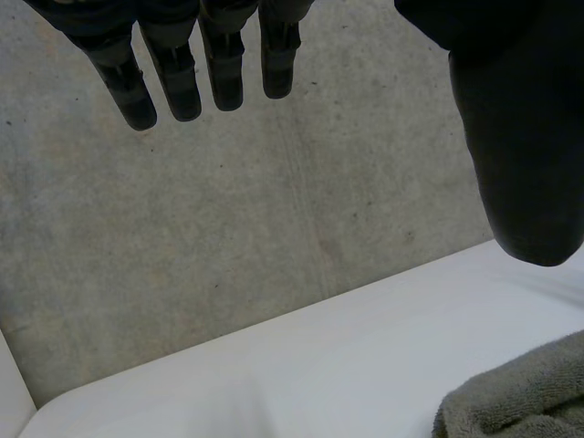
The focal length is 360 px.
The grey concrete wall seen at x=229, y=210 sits 67.8 centimeters from the camera.
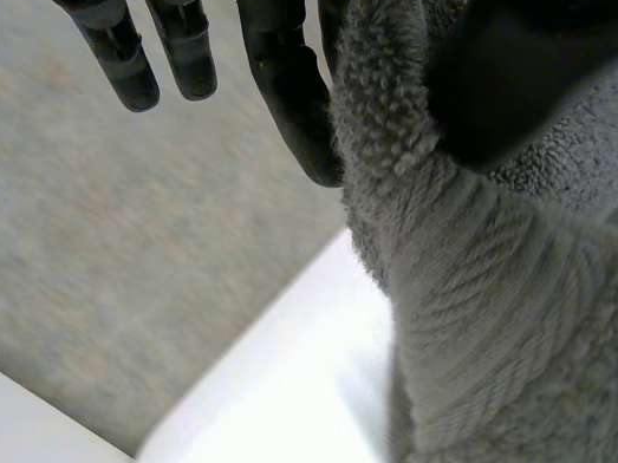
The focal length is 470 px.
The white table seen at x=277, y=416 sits 44.6 centimeters from the camera.
